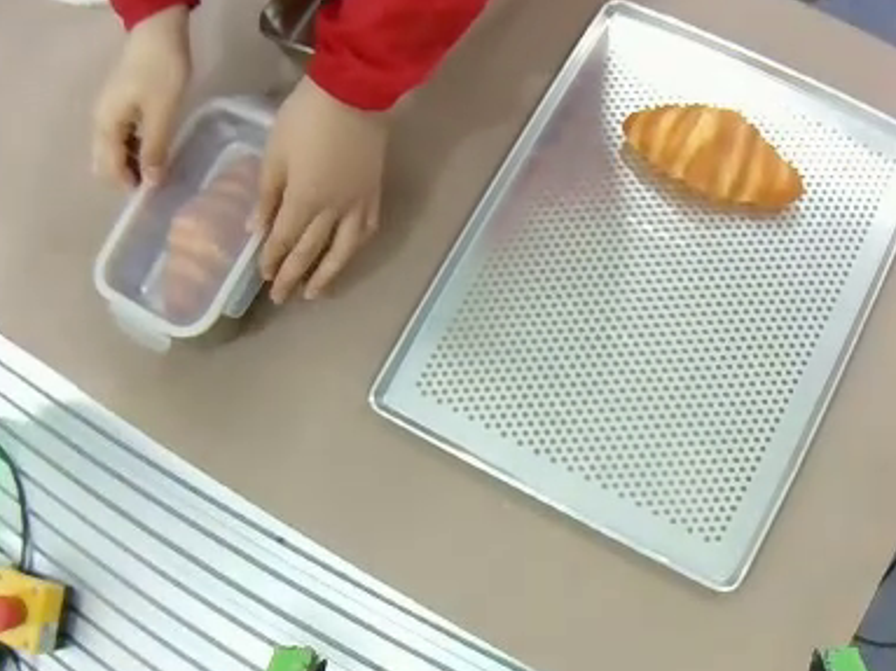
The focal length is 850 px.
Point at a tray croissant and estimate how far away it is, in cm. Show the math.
Location: (710, 157)
Endpoints: (645, 110), (794, 198)
Span in the image = sqrt((794 - 645)^2 + (198 - 110)^2) = 173 px
Real span: about 13.4 cm
Distance from the camera = focal length * real span / span in the image = 850 * 13.4 / 173 = 65.8 cm
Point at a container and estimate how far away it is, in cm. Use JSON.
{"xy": [181, 248], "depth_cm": 63.8}
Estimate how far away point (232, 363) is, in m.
0.65
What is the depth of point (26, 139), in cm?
71.0
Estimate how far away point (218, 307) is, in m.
0.60
